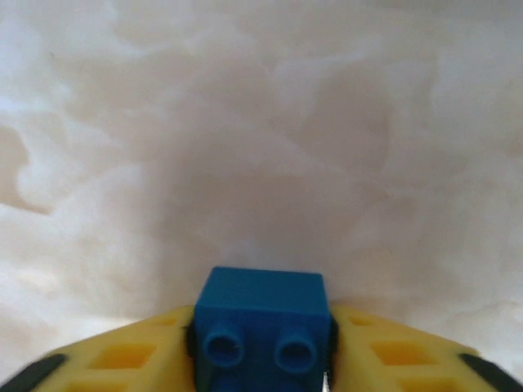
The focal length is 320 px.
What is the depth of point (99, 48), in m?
0.079
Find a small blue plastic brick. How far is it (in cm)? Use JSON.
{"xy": [262, 322], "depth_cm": 7.4}
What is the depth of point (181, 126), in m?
0.083
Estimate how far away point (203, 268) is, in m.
0.093
